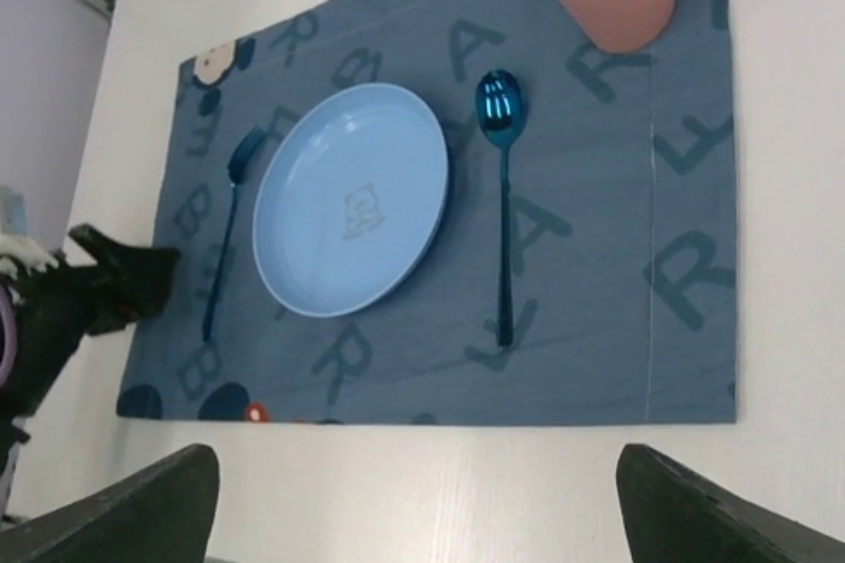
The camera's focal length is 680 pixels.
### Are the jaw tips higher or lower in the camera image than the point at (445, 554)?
Higher.

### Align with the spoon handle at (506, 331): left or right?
Right.

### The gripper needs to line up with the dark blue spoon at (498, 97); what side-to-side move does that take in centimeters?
Right by 5.3 centimetres.

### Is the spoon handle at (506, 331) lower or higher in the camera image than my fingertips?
Higher.

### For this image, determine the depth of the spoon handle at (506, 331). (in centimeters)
46.9 centimetres.

